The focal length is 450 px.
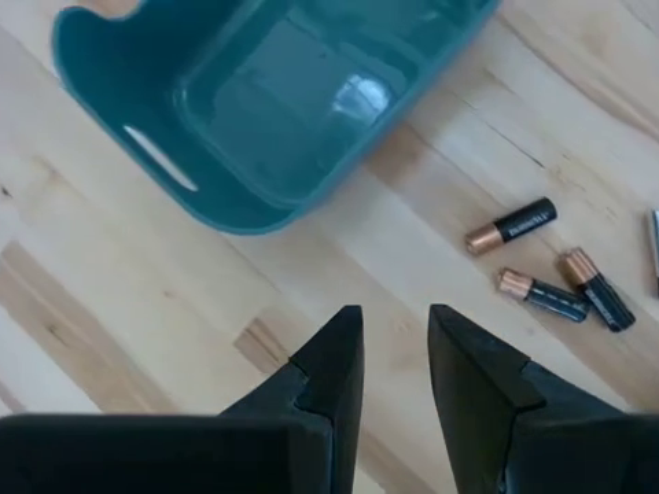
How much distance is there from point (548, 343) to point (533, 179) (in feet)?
0.30

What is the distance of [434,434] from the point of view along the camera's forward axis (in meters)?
0.25

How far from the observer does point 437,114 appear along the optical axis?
0.833 ft

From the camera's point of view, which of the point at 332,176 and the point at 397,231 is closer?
the point at 332,176

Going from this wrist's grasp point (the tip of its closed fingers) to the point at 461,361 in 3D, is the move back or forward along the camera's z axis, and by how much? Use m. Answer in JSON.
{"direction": "back", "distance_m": 0.029}

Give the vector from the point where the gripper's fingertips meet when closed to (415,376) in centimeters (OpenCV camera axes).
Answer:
(3.4, 5.5, 14.4)

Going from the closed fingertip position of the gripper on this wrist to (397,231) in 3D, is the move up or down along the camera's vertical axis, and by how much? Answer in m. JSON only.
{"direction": "up", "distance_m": 0.028}

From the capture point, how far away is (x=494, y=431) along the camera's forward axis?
0.07 meters

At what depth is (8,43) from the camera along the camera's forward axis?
298 millimetres

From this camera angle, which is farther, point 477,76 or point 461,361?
point 477,76

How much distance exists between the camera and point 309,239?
264 millimetres

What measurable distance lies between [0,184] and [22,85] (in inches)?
2.58

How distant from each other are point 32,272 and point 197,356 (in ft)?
0.40

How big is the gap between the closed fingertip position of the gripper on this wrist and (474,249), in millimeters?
146

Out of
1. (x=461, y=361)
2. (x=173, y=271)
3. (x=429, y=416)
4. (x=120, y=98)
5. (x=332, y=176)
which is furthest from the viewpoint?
(x=173, y=271)

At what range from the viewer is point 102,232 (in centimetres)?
28.5

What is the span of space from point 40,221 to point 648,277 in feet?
1.20

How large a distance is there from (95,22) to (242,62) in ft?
0.26

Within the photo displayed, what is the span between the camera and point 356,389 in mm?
83

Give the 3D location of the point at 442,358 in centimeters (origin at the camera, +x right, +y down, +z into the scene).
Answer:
(2.3, 2.3, 9.1)

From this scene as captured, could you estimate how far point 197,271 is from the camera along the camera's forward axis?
27.4 centimetres

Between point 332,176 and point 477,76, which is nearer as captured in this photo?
point 332,176

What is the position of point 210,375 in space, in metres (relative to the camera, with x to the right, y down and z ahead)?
(-0.071, 0.078, 0.271)

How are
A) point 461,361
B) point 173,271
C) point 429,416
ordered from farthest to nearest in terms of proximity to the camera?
point 173,271
point 429,416
point 461,361

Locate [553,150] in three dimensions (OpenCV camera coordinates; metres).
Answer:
(0.126, -0.054, 0.244)

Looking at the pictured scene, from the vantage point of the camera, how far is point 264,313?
0.27 meters

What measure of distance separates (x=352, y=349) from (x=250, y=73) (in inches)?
9.01
